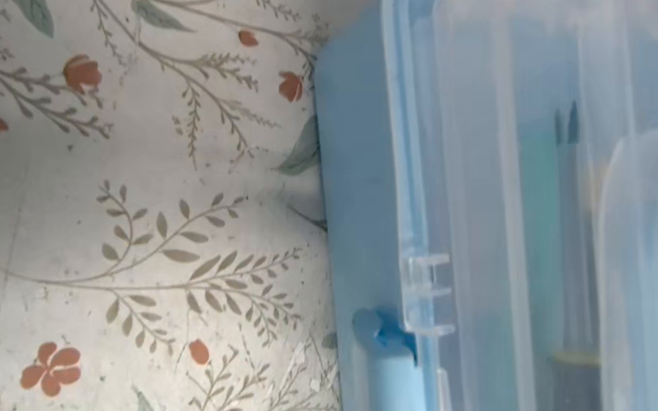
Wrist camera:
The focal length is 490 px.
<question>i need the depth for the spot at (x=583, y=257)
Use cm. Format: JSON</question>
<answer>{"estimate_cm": 10.4}</answer>
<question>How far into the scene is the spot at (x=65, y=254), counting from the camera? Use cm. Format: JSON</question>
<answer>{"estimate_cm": 16.7}</answer>
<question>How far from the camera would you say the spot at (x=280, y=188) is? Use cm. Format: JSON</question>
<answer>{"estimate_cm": 20.1}</answer>
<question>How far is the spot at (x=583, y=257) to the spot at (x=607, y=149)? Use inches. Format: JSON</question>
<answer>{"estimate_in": 0.9}</answer>
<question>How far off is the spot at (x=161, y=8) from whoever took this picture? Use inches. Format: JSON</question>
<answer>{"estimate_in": 7.1}</answer>
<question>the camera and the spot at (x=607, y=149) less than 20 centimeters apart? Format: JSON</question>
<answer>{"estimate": true}</answer>
